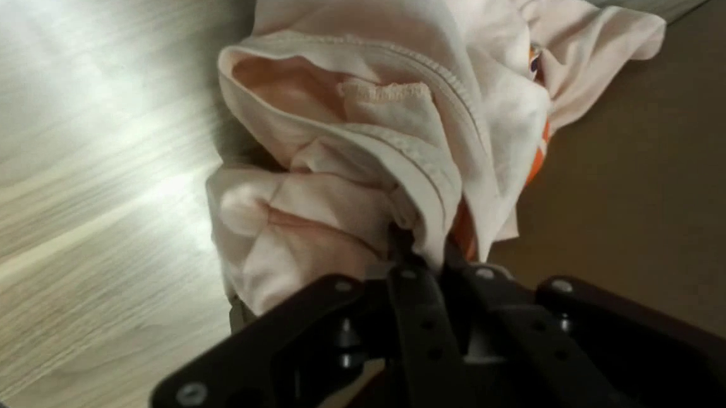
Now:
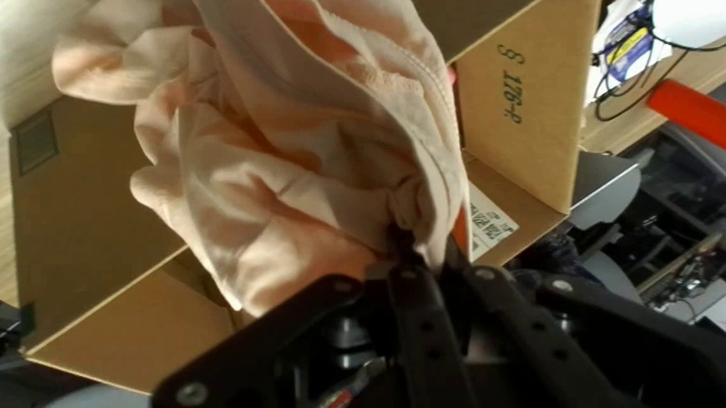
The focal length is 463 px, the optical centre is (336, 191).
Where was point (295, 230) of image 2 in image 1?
moved
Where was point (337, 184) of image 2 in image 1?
moved
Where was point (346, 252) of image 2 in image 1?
moved
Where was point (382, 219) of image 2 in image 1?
moved
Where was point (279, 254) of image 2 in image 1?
moved
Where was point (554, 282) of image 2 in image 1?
on the gripper
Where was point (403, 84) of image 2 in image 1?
moved
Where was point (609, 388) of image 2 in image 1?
on the gripper
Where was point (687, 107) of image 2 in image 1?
out of view
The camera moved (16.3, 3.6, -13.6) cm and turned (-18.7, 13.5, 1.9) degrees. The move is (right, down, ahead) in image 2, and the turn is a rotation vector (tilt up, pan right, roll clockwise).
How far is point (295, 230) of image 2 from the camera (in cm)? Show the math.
In image 1: it moved, so can't triangulate
Depth ≈ 15.4 cm
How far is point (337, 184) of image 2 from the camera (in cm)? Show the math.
In image 1: it moved, so can't triangulate
Depth ≈ 15.0 cm
